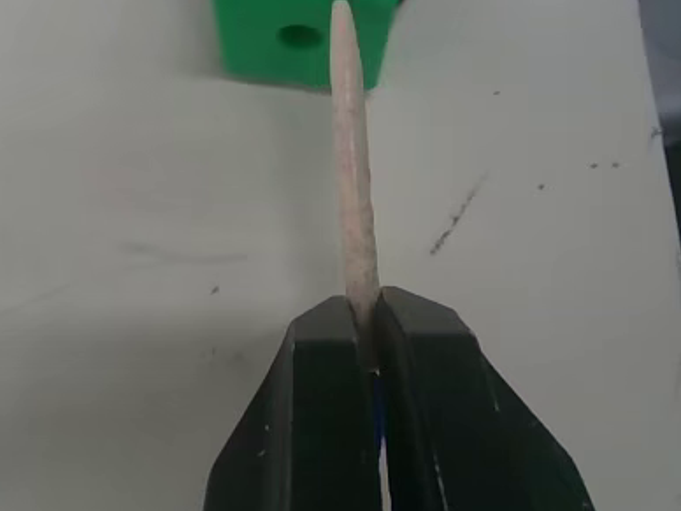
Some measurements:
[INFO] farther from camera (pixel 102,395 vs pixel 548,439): pixel 102,395
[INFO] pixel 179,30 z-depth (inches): 5.1
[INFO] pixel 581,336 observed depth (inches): 5.0
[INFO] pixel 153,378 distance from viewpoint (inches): 4.5
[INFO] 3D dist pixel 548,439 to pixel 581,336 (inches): 2.4
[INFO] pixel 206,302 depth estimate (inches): 4.6
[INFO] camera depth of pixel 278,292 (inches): 4.7
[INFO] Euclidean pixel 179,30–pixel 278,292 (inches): 2.1
